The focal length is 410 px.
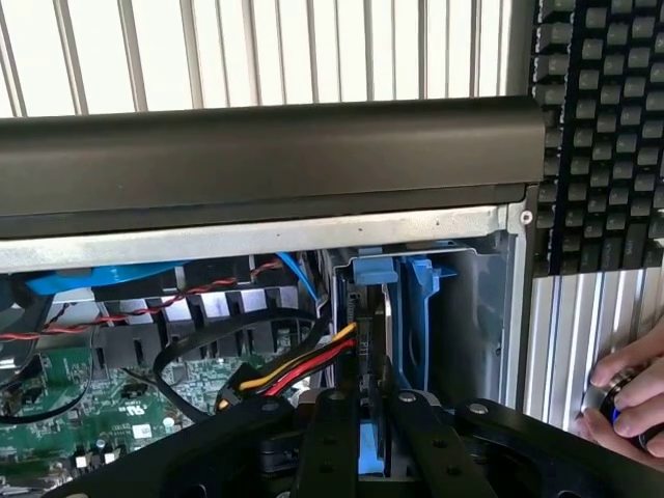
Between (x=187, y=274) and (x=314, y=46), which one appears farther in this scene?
(x=314, y=46)

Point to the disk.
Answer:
(370, 453)

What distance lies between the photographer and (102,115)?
0.13 meters

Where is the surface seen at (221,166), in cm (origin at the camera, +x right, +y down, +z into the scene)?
(-3.6, -2.8, 13.2)

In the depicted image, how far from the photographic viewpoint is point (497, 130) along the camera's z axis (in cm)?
14.1

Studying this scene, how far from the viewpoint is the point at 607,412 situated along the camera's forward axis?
0.37m

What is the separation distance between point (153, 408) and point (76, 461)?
0.209 feet

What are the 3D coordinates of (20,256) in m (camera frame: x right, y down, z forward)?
(-0.103, 0.001, 0.133)

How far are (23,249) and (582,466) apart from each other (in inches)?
6.51

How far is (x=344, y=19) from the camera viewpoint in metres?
0.29

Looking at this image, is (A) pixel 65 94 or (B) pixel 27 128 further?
(A) pixel 65 94

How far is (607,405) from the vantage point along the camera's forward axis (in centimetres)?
36.9

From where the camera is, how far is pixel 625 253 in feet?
1.04

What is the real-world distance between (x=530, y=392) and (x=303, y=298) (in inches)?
10.94

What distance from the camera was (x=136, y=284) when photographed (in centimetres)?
20.9

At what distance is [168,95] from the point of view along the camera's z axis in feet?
0.95

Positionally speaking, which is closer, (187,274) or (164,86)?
(187,274)

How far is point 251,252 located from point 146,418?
0.25 m
